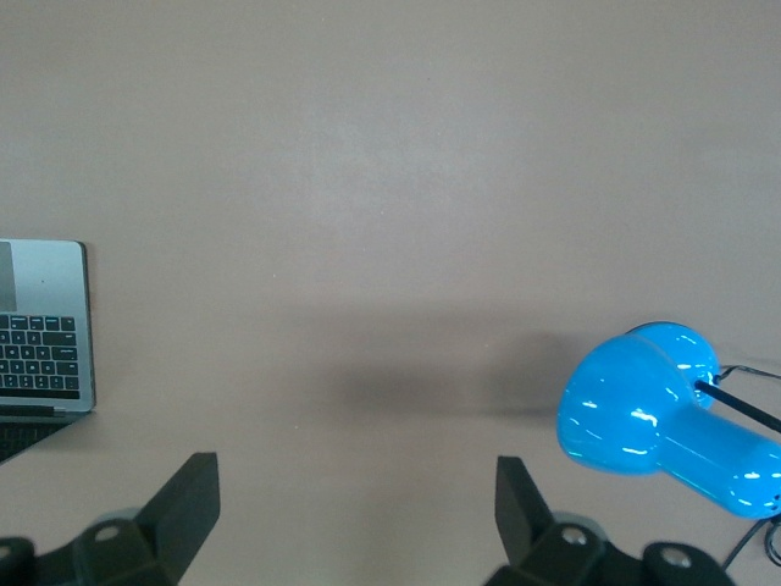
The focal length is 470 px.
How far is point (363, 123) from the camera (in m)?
0.538
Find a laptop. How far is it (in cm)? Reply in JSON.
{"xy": [46, 381], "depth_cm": 57.8}
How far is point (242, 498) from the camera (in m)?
0.605
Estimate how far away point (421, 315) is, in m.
0.569
